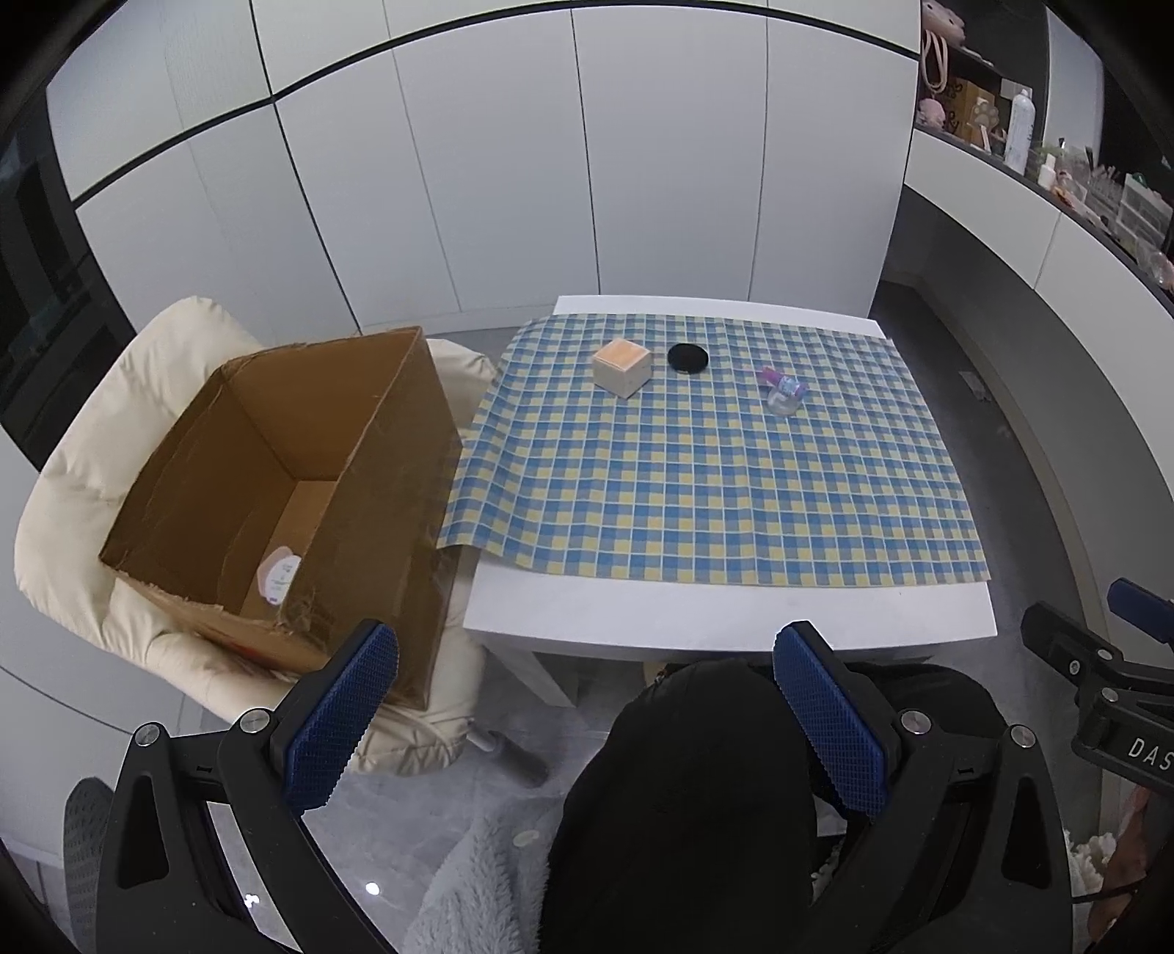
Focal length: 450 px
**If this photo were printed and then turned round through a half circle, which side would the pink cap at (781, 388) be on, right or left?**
left

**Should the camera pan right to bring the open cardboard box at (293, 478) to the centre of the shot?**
no

